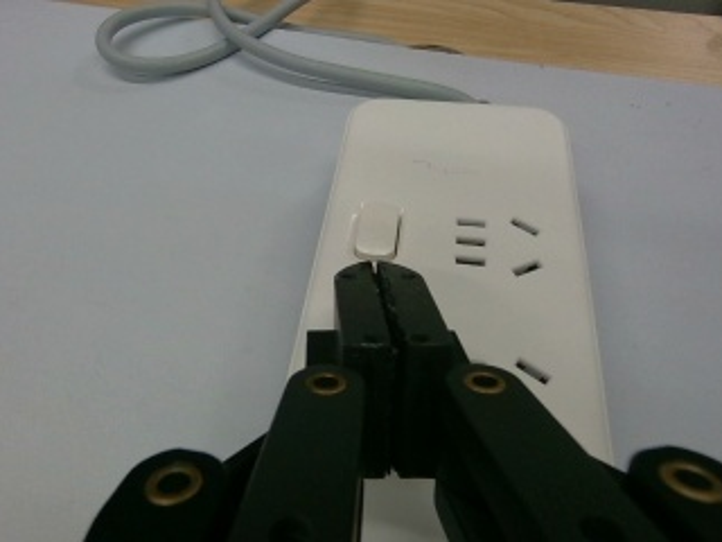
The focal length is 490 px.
Input: Would you say the spot at pixel column 355, row 37 or the spot at pixel column 321, row 57 is farther from the camera?
Output: For the spot at pixel column 355, row 37 versus the spot at pixel column 321, row 57, the deeper object is the spot at pixel column 355, row 37.
Input: Between the pale switch located at column 377, row 229 and the white power strip located at column 486, row 283, how far is it?
Output: The white power strip located at column 486, row 283 and the pale switch located at column 377, row 229 sit about 3.2 cm from each other.
Input: what depth is the pale switch located at column 377, row 229 at
Output: The z-distance from the camera to the pale switch located at column 377, row 229 is 13.4 cm.
